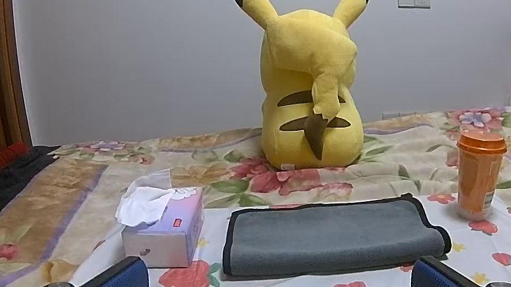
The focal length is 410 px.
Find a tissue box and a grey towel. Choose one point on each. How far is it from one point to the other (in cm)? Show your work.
Tissue box: at (164, 225), depth ~ 52.3 cm
Grey towel: at (331, 239), depth ~ 56.2 cm
Offset in the image plane ~ 22.6 cm
Depth offset = 56.2 - 52.3 = 3.9 cm
Distance = sqrt(offset in the image plane**2 + depth offset**2) = sqrt(22.6**2 + 3.9**2) = 22.9 cm
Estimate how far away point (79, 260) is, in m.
0.567
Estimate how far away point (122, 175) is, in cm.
91.0
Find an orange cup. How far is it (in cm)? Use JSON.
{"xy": [480, 173], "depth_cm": 58.6}
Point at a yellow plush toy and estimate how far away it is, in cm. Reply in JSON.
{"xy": [312, 110], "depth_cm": 87.1}
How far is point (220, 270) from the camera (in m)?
0.523
